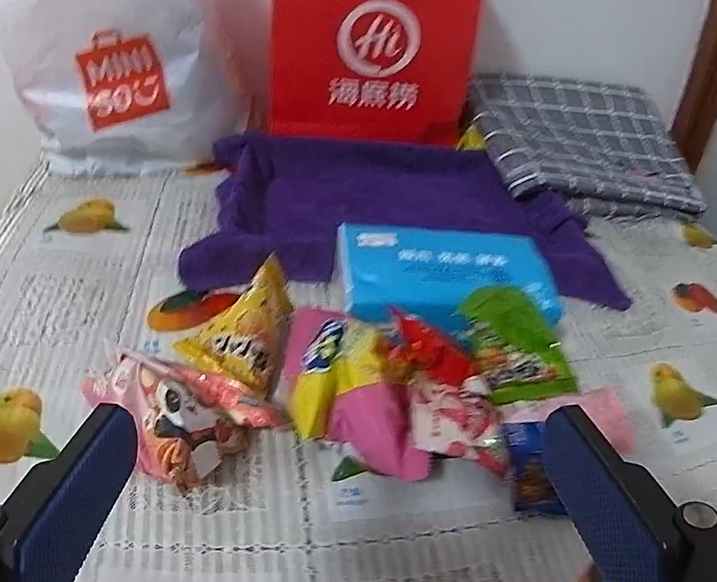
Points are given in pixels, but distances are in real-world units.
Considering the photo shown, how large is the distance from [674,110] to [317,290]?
73.3 cm

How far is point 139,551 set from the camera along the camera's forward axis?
218 mm

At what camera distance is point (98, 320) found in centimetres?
33.7

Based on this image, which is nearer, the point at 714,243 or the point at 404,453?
the point at 404,453

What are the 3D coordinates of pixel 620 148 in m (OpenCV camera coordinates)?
(0.368, -0.193, 0.617)

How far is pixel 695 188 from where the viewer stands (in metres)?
0.599

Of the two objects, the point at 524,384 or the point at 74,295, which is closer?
the point at 524,384

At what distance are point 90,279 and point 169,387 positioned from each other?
0.614 ft

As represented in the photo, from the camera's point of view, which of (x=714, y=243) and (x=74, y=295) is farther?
(x=714, y=243)

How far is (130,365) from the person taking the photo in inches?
9.44

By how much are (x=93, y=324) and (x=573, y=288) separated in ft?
1.309

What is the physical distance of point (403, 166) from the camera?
0.557m

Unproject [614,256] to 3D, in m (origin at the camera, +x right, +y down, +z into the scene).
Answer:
(0.278, -0.034, 0.496)

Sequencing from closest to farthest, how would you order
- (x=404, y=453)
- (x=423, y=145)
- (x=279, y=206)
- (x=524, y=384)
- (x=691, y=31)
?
1. (x=404, y=453)
2. (x=524, y=384)
3. (x=279, y=206)
4. (x=423, y=145)
5. (x=691, y=31)

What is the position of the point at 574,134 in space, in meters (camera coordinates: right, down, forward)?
(0.292, -0.207, 0.611)

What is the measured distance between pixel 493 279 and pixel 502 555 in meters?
0.181

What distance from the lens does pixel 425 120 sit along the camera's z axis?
1.815 ft

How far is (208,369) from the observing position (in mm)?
309

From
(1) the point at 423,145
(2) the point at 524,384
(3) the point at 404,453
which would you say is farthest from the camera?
(1) the point at 423,145

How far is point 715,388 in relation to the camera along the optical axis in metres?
0.355

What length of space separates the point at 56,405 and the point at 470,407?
0.259 m

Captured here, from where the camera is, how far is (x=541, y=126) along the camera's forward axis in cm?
59.5

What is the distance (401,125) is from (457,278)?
283mm
